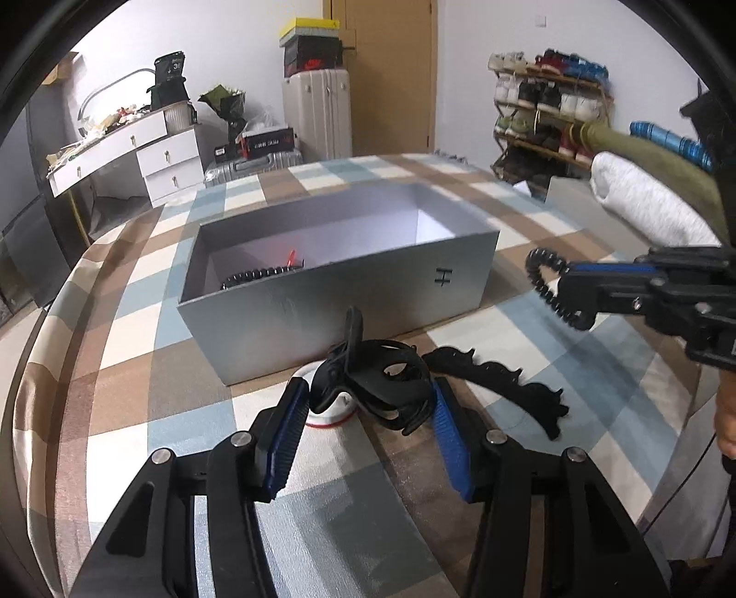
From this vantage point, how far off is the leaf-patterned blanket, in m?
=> can't see any leaf-patterned blanket
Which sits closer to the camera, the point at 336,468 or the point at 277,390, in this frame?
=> point at 336,468
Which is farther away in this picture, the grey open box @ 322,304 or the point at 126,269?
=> point at 126,269
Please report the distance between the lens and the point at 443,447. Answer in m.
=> 0.089
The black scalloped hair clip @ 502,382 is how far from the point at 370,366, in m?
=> 0.090
